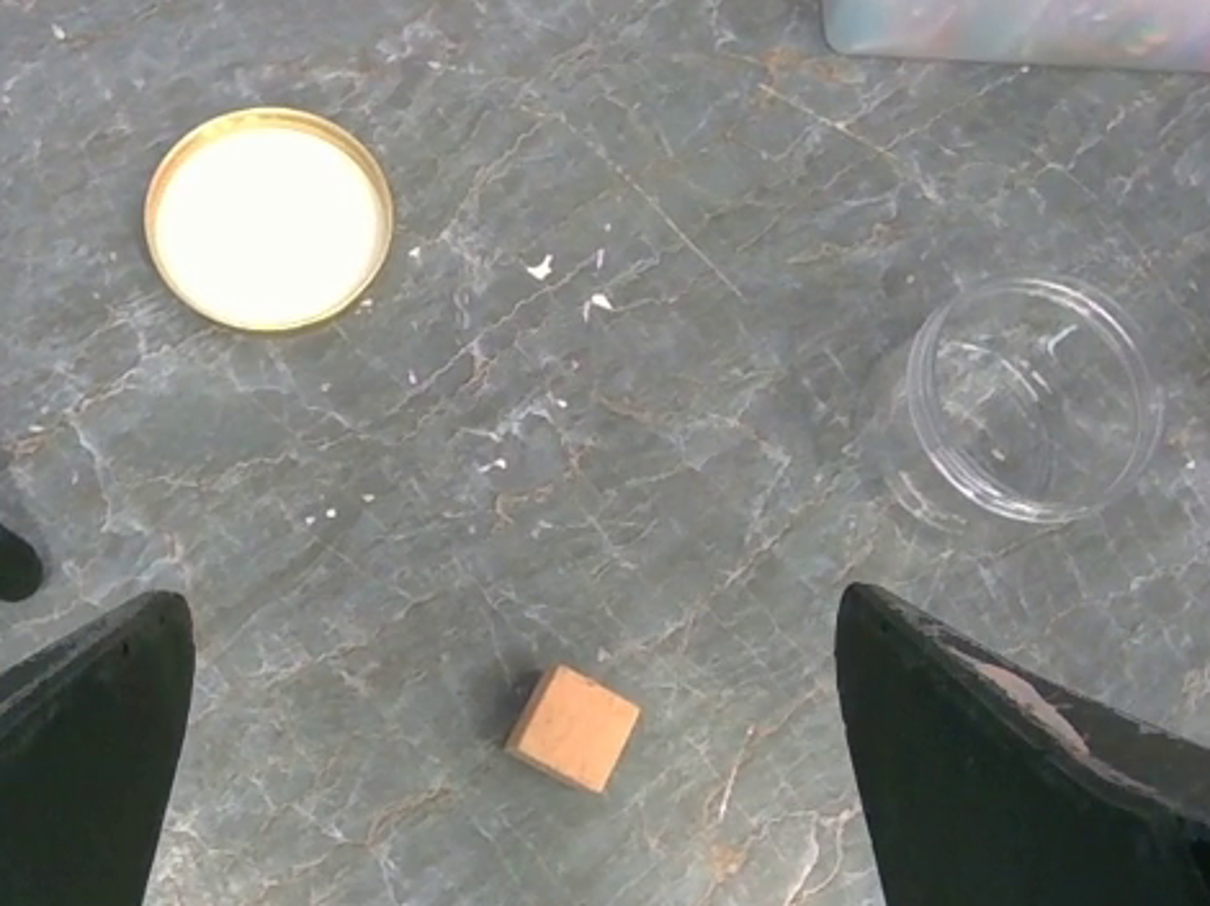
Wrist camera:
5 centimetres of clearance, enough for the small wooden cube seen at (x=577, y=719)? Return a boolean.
True
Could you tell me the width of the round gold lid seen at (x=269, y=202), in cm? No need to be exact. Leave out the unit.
9
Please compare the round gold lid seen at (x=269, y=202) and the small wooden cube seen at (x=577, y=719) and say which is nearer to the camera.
small wooden cube
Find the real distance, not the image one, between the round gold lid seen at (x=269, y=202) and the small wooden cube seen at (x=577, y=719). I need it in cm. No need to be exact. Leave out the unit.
21
